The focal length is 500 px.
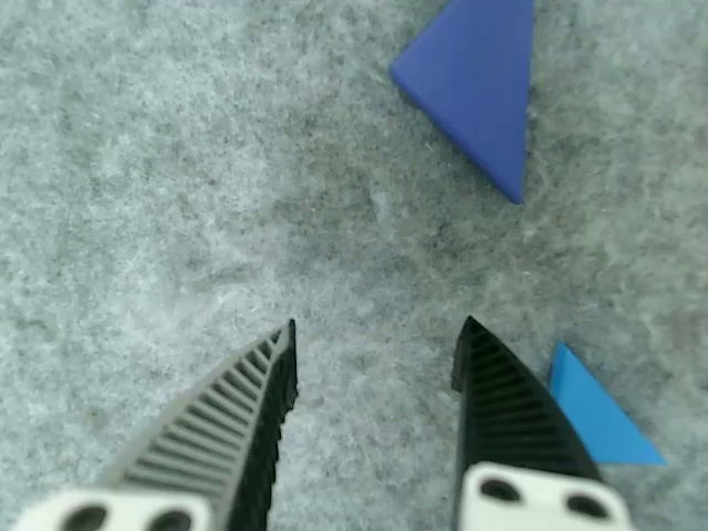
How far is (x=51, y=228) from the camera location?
138 mm

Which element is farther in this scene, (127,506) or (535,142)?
(535,142)

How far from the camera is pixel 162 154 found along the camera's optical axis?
0.134 m

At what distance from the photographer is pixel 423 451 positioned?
154 millimetres

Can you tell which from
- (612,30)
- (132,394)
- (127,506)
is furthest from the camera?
(132,394)

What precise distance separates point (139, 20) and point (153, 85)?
0.052 ft

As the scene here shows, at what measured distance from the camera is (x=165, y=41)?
5.06 inches

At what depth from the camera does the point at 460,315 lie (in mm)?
145

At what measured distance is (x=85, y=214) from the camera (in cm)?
13.7

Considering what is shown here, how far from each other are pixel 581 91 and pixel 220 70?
0.094 m

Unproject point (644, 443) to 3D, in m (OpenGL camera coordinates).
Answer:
(0.083, -0.049, -0.143)

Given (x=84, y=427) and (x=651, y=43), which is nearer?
(x=651, y=43)

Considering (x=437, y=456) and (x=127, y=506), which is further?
(x=437, y=456)

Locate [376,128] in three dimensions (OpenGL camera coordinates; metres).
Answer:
(0.006, 0.038, -0.133)

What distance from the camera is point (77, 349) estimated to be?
0.479 feet

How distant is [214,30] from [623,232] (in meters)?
0.122

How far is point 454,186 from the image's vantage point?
0.448ft

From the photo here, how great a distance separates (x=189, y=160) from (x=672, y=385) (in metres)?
0.154

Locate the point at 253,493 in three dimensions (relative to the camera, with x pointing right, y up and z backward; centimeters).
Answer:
(-1.7, -3.9, -8.6)

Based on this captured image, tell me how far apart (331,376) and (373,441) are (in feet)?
0.082

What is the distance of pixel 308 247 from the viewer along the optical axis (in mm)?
140

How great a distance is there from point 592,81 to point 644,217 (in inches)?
1.57

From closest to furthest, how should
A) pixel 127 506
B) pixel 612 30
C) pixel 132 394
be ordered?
pixel 127 506 < pixel 612 30 < pixel 132 394
